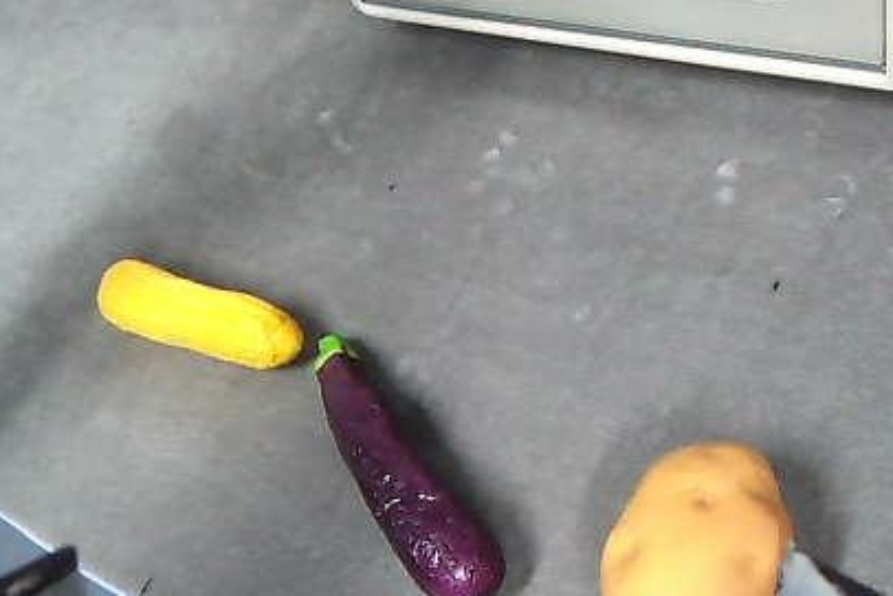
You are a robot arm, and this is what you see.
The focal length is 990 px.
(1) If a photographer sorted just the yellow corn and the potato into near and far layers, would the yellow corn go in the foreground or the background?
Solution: the background
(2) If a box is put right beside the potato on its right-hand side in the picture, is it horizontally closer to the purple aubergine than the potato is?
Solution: no
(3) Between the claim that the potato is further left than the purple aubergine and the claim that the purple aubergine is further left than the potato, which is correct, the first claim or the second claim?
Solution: the second claim
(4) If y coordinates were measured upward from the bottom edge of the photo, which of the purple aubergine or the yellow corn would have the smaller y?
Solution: the purple aubergine
